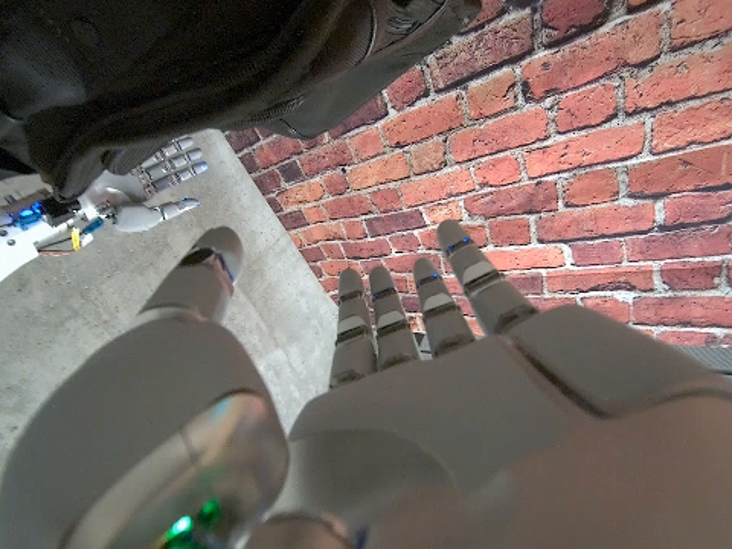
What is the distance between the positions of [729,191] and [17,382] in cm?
137.5

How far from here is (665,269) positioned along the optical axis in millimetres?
679

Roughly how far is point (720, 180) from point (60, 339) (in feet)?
4.323

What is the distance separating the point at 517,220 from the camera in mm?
764

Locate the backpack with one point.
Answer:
(179, 63)

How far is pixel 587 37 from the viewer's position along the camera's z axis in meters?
0.542

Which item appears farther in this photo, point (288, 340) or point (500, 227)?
point (288, 340)

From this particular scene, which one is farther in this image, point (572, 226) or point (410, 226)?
point (410, 226)

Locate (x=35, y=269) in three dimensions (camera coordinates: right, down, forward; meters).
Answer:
(-0.746, -0.010, 0.736)

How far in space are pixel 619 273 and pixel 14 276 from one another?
4.230ft

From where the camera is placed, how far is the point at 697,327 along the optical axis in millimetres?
705

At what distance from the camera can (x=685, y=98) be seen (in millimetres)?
535

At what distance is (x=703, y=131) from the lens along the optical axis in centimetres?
54.7

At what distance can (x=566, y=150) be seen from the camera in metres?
0.645

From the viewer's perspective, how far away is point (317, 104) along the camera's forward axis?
18.53 inches

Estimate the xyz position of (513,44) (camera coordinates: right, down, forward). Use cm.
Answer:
(24.7, -35.5, 59.3)

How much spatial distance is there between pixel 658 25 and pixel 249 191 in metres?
1.070

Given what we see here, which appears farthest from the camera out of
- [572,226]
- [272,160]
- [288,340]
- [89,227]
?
[288,340]
